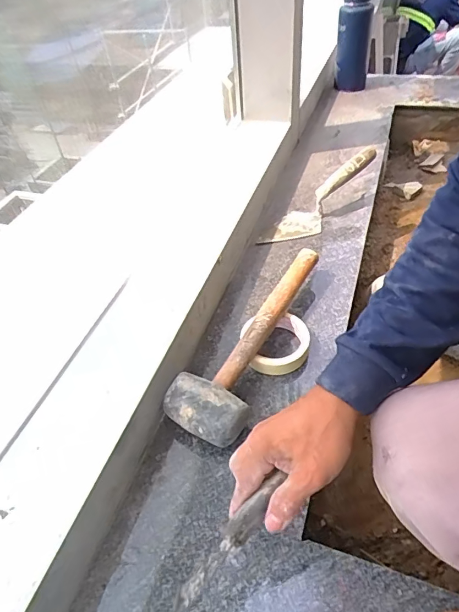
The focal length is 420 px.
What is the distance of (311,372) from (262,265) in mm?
227

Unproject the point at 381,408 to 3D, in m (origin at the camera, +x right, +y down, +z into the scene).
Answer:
(0.128, 0.087, 0.358)

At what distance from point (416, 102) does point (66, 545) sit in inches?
50.41

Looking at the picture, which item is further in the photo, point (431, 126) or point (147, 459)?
point (431, 126)

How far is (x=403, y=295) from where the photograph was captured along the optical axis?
34.9 cm

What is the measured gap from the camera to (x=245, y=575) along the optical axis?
1.373ft

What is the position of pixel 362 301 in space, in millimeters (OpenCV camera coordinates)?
(243, -9, 775)

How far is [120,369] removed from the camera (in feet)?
1.797

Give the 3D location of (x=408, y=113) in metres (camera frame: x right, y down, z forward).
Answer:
(0.502, -0.541, 1.190)

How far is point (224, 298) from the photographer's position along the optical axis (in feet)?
2.242

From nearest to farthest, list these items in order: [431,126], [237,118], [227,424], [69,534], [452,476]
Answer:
1. [452,476]
2. [69,534]
3. [227,424]
4. [237,118]
5. [431,126]

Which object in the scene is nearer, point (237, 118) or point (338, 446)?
point (338, 446)

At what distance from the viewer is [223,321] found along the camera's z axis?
65.4 cm

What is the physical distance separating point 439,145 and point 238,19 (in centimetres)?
68.7

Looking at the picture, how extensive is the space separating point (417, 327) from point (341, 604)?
27.0 cm

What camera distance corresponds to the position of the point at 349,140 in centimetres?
102.7

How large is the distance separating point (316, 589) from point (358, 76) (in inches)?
52.17

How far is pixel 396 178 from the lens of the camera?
1162 millimetres

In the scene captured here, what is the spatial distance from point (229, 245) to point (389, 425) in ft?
1.369

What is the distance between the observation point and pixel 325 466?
336 millimetres

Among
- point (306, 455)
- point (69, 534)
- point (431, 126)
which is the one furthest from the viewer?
point (431, 126)

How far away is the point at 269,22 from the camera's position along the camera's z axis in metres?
0.910
